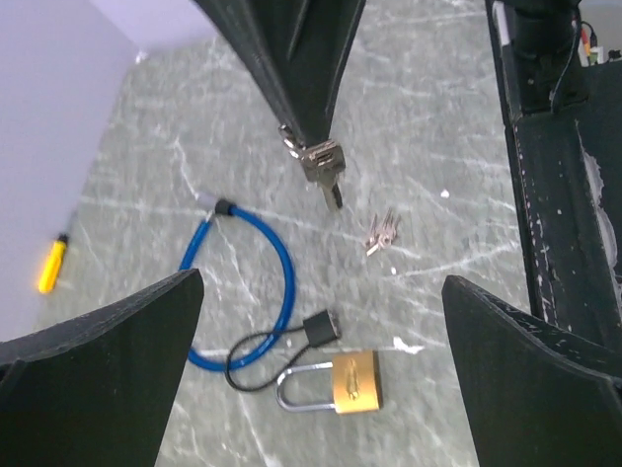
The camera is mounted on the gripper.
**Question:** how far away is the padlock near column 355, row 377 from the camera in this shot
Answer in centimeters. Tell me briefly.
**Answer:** The camera is separated from the padlock near column 355, row 377 by 42.3 cm.

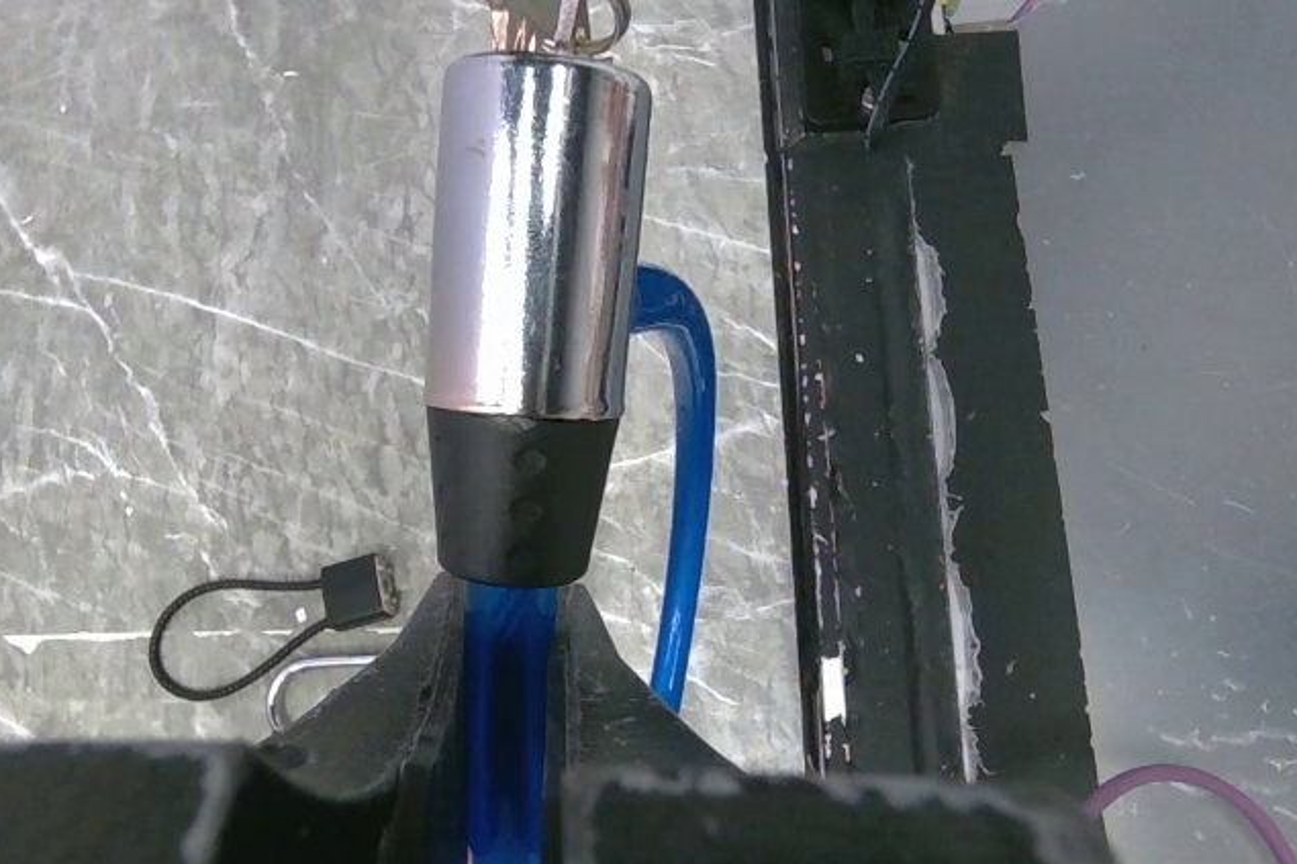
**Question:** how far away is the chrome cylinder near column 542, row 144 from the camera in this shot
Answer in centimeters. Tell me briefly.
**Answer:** The camera is separated from the chrome cylinder near column 542, row 144 by 9.4 cm.

